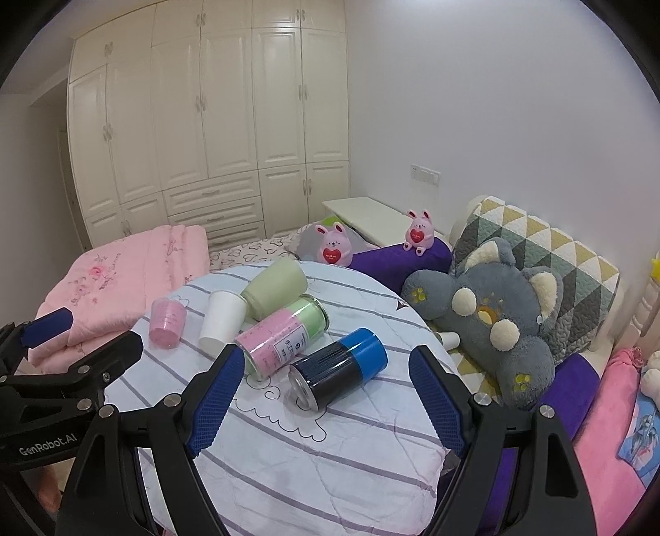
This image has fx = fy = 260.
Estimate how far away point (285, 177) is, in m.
1.94
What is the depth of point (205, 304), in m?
0.46
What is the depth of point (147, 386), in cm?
29.5
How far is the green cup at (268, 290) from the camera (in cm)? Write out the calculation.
Real size ~ 11.0 cm
Endpoints: (247, 303), (302, 271)
Apparent size = sqrt((302 - 247)**2 + (303 - 271)**2) = 64 px
Depth = focal length * real size / apparent size = 260 * 11.0 / 64 = 44.7 cm
